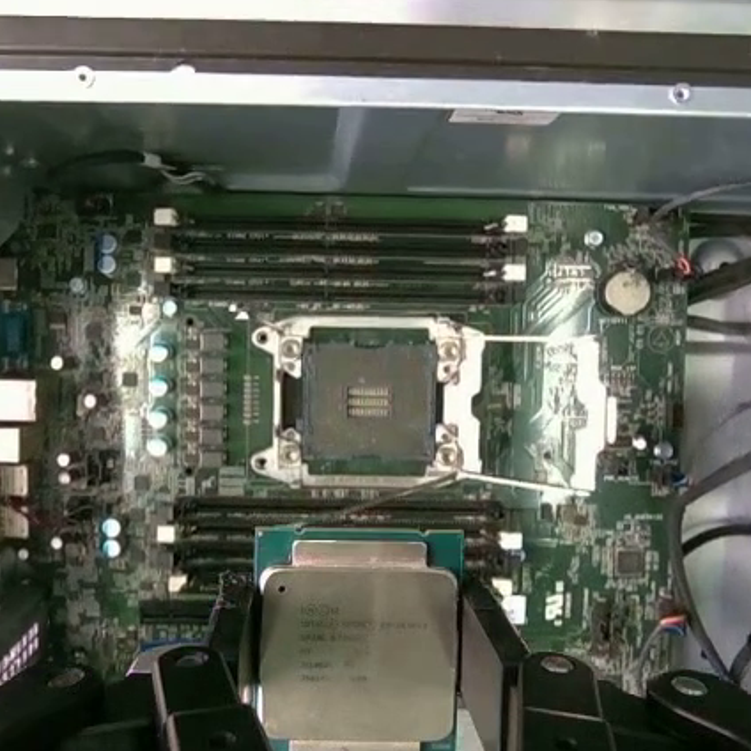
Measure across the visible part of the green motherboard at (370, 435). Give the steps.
Actual size ~ 28.7 cm
Opposite edges: (44, 433), (678, 438)
Size in the image = sqrt((678 - 44)**2 + (438 - 433)**2) = 634 px
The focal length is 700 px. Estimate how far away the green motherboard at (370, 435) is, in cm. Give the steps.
Depth = focal length * actual size / size in the image = 700 * 28.7 / 634 = 31.7 cm
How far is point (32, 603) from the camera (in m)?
0.30
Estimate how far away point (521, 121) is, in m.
0.21
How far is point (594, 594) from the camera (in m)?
0.32
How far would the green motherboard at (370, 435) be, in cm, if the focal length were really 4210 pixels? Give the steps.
Depth = focal length * actual size / size in the image = 4210 * 28.7 / 634 = 190.6 cm
